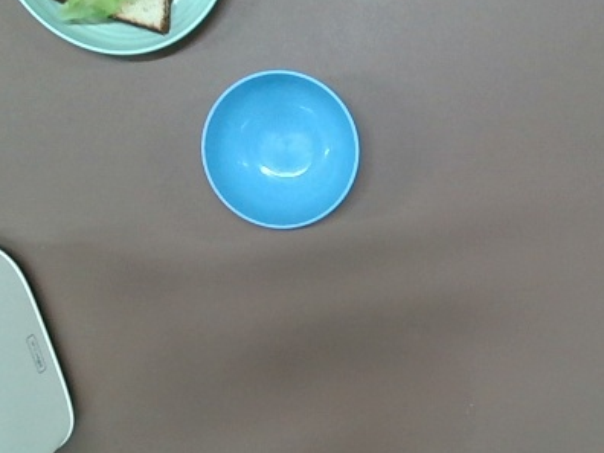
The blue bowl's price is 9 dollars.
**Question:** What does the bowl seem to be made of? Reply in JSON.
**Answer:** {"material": "plastic"}

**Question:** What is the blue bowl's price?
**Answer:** The blue bowl's price is 9 dollars.

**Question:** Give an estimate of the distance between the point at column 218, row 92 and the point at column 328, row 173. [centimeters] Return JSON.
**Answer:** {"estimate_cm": 12.5}

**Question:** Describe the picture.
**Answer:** An empty blue bowl sits on a grey-brown surface, with part of a mint green plate holding bread and something leafy at the top left and a pale object with rounded corners at the lower left.

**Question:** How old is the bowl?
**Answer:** Can't tell from the photo.

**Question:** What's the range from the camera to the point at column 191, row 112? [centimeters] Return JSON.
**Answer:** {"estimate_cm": 56.9}

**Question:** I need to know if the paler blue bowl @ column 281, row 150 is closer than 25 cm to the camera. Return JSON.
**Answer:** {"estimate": false}

